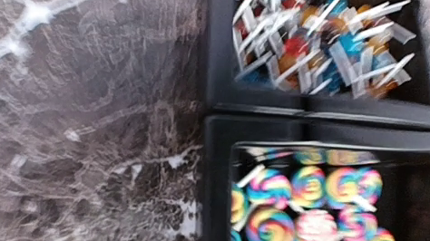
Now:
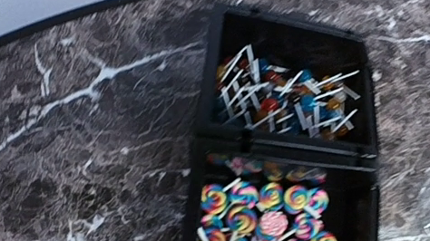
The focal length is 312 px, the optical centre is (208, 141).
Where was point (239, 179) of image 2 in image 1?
[261, 167]
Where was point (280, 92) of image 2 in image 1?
[308, 29]
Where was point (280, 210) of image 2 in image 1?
[323, 207]
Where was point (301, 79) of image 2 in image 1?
[336, 9]
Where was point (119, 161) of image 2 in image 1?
[67, 154]
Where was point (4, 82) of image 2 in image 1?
out of view
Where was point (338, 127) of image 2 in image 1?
[387, 78]
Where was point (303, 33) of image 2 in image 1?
out of view
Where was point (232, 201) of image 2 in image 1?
[253, 202]
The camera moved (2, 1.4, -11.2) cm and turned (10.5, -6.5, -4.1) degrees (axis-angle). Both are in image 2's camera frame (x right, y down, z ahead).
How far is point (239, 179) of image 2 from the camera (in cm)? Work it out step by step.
Same point in image 1: (261, 167)
Lens distortion: small
With the camera's turn undone = (261, 167) rotated by (-10.5, 6.5, 4.1) degrees = (297, 233)
Shift in x = 297 - 239 = 58 px
Pixels from centre = 297 - 208 = 89 px
Depth = (focal length * move right - pixels from centre * move ahead) / shift = (312 * 2 - 89 * (-11.2)) / 58 = (624 - (-996.8)) / 58 = 1620.8 / 58 = 27.9 cm
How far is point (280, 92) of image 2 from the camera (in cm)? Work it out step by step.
Same point in image 1: (308, 29)
Lens distortion: too large to triangulate
Depth by eye ≈ 29.1 cm
